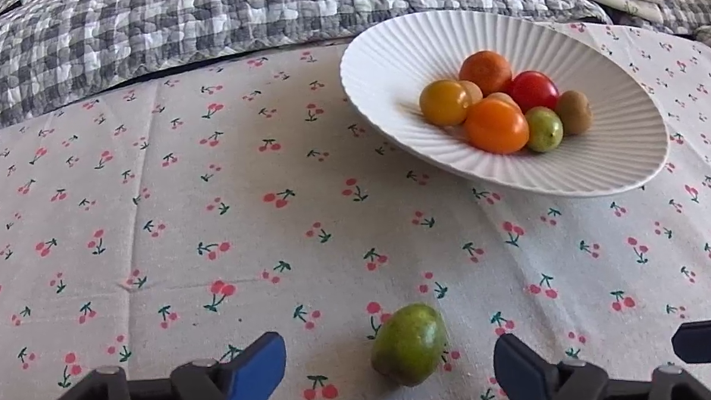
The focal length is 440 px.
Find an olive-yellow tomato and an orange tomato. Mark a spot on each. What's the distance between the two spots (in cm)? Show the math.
Olive-yellow tomato: pixel (444, 100), depth ≈ 24.6 cm
Orange tomato: pixel (497, 127), depth ≈ 24.3 cm
Offset across the image ≈ 3.4 cm
Depth offset = 24.6 − 24.3 = 0.3 cm
Straight-line distance = √(offset across the image² + depth offset²) = √(3.4² + 0.3²) = 3.4 cm
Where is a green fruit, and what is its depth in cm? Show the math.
Pixel: (411, 341)
Edge pixels: (391, 379), (431, 308)
Size in the image = √((431 − 391)² + (379 − 308)²) = 81 px
Real size ≈ 3.3 cm
Distance from the camera = focal length × real size ÷ size in the image = 440 × 3.3 ÷ 81 = 17.9 cm
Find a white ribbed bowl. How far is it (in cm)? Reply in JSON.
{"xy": [401, 54], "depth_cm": 29.6}
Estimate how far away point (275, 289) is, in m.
0.205
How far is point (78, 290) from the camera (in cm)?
19.5
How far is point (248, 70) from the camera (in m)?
0.328
